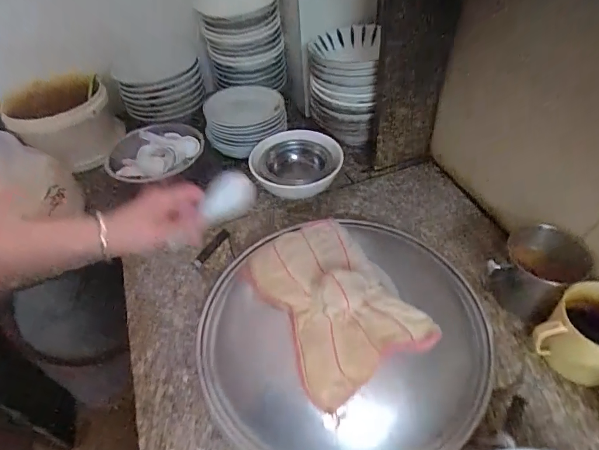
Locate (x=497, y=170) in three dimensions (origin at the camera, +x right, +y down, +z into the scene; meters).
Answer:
(0.487, -0.133, 1.010)

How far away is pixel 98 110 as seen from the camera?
0.939 m

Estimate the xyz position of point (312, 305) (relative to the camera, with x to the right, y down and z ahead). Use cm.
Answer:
(1.6, 10.1, 51.5)

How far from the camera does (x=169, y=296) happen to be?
67.7cm

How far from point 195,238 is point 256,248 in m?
0.157

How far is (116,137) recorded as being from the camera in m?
0.933

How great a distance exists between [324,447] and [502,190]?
834 mm

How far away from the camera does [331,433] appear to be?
17.91 inches

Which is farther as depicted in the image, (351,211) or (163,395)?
(351,211)

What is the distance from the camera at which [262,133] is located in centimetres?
84.7

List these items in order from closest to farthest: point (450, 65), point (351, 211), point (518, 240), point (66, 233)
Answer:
point (66, 233)
point (518, 240)
point (450, 65)
point (351, 211)

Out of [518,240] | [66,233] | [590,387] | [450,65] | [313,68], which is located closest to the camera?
[66,233]

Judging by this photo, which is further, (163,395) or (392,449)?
(163,395)

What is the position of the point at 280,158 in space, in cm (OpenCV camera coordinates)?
(-4.0, -14.1, 86.7)

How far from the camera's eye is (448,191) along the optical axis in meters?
0.821

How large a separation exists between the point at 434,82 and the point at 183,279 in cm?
55.6

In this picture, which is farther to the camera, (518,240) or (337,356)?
(518,240)

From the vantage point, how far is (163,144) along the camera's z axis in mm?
857

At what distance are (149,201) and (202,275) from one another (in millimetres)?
227

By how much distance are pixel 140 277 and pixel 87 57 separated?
600 mm

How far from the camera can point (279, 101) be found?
89.4 centimetres

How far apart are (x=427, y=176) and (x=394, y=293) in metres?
0.401

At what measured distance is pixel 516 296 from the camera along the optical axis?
58.6 centimetres
